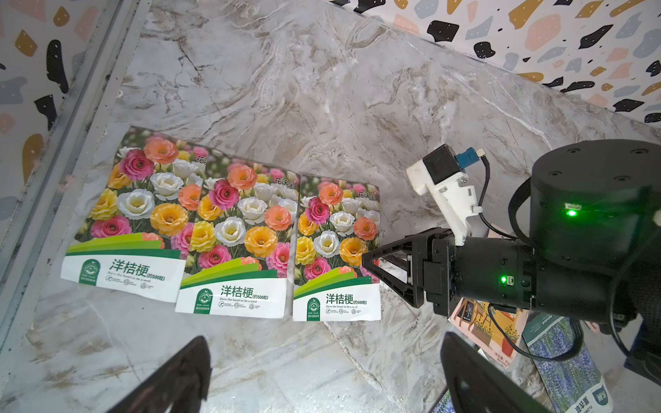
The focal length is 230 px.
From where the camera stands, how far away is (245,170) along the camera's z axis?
298 mm

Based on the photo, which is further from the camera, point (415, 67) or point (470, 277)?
point (415, 67)

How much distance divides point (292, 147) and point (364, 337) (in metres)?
0.252

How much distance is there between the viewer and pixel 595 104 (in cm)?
52.4

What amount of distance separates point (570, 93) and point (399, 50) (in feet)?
1.386

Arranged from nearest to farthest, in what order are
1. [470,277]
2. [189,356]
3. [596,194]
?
1. [189,356]
2. [596,194]
3. [470,277]

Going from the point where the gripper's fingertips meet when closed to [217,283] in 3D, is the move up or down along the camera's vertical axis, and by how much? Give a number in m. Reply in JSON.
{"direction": "down", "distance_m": 0.022}

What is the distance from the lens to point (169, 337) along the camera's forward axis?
0.798ft

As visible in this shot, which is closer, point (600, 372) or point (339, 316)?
point (339, 316)

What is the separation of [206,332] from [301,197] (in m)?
0.180

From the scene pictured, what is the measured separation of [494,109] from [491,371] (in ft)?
1.671

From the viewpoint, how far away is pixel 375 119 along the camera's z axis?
36.7cm

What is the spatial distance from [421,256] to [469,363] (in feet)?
0.508

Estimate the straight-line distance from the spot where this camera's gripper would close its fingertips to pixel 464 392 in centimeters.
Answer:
5.0

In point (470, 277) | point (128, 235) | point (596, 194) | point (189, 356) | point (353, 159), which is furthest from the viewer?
point (353, 159)

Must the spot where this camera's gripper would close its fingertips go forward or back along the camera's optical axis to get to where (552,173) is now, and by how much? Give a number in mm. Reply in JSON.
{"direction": "forward", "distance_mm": 55}

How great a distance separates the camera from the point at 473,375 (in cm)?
7.3

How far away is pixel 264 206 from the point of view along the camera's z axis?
0.964ft

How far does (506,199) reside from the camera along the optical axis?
397 mm

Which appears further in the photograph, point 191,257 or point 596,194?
point 191,257

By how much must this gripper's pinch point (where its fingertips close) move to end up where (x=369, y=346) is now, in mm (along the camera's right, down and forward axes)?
(54, 103, 195)

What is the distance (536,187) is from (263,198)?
262 mm

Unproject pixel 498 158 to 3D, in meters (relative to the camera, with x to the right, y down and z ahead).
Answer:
(0.307, -0.096, 0.414)

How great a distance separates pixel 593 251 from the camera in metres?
0.140

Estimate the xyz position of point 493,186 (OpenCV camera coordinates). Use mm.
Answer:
(286, -47, 397)

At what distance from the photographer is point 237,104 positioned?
1.037ft

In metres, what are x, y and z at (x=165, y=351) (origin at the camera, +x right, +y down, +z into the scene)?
(-0.167, 0.132, 0.240)
